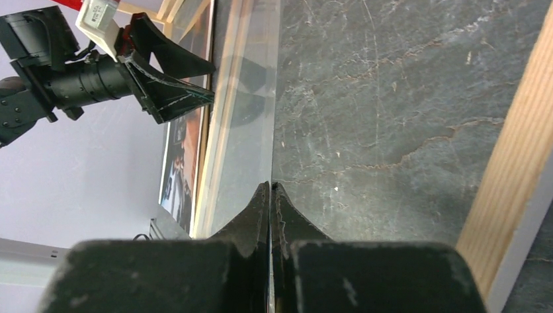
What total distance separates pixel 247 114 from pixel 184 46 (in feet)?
1.316

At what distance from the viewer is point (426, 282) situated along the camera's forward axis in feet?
0.100

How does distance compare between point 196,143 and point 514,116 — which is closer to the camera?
point 514,116

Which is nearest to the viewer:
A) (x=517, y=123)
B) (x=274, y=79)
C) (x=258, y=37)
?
(x=517, y=123)

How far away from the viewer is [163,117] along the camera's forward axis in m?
0.379

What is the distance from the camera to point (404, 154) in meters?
0.156

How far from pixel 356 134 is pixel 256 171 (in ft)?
0.455

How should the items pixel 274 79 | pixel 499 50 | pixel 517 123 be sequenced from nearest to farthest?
1. pixel 517 123
2. pixel 499 50
3. pixel 274 79

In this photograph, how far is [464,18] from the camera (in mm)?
135

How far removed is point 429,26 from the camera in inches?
5.88

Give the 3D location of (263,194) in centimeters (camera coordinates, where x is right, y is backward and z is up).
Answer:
(-0.5, -12.1, -1.6)

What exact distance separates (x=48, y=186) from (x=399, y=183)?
882mm

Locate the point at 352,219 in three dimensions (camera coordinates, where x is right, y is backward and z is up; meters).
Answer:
(0.049, -0.184, -0.040)

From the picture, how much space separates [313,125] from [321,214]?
6.9 cm

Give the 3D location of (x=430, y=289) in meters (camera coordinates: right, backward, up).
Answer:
(0.016, -0.030, -0.014)

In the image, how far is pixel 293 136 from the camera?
24.8cm

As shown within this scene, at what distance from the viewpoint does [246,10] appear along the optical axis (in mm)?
343

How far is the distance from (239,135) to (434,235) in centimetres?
24.8

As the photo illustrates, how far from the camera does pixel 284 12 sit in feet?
0.909

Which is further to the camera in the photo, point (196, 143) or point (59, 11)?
point (196, 143)

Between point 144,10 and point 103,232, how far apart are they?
65.2 centimetres

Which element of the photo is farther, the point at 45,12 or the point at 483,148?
the point at 45,12

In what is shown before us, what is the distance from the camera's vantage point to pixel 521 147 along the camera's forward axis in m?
0.095
